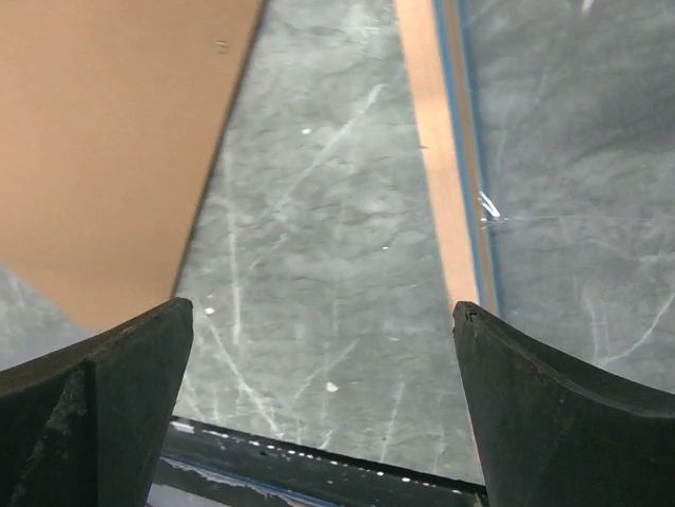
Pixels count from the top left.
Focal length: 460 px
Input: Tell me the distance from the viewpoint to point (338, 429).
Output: Approx. 0.347m
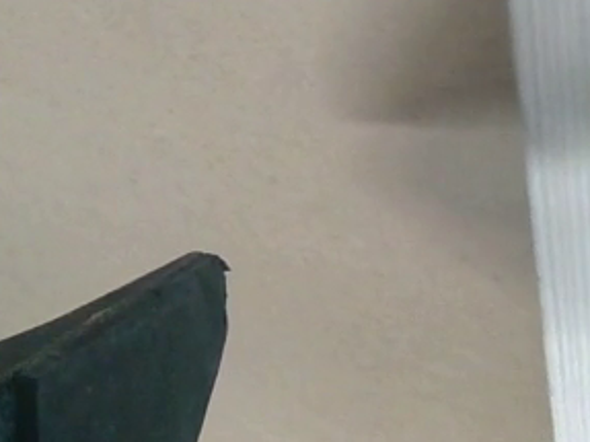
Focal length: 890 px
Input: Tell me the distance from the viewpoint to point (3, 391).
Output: Approx. 0.096m
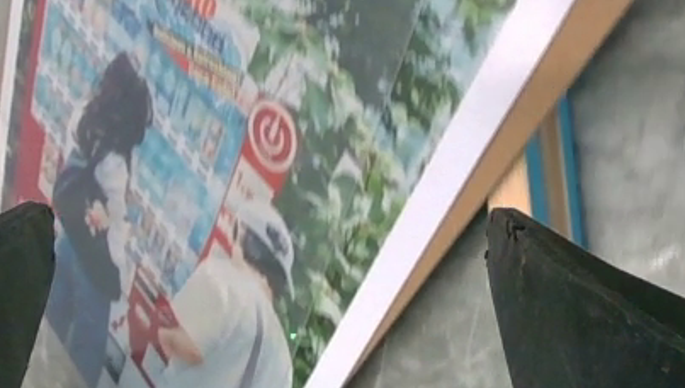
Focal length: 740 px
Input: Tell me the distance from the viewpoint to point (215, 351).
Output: Approx. 0.358m
